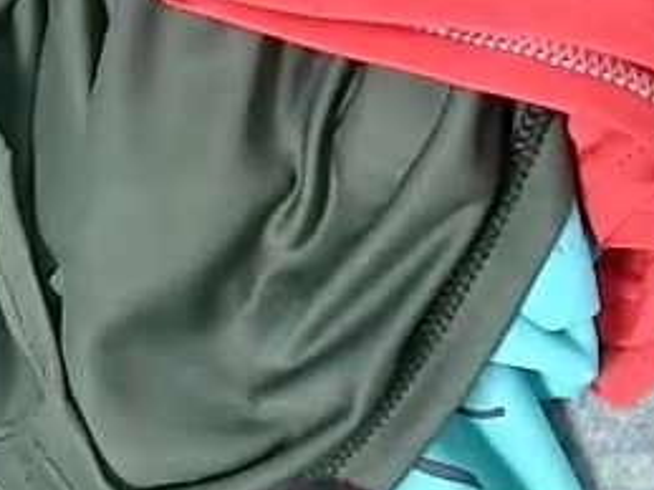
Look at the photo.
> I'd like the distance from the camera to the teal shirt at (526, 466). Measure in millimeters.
From where the picture was taken, the teal shirt at (526, 466) is about 252 millimeters away.
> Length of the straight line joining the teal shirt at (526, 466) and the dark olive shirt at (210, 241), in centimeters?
A string stretched from the teal shirt at (526, 466) to the dark olive shirt at (210, 241) would measure 8.6 centimeters.
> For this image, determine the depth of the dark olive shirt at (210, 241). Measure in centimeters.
From the lens, the dark olive shirt at (210, 241) is about 23.9 centimeters away.
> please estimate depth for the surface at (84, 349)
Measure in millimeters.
Along the camera's viewing axis, the surface at (84, 349) is 241 millimeters out.
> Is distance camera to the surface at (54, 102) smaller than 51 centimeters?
yes
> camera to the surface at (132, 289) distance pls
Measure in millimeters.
From the lens, the surface at (132, 289) is about 241 millimeters away.
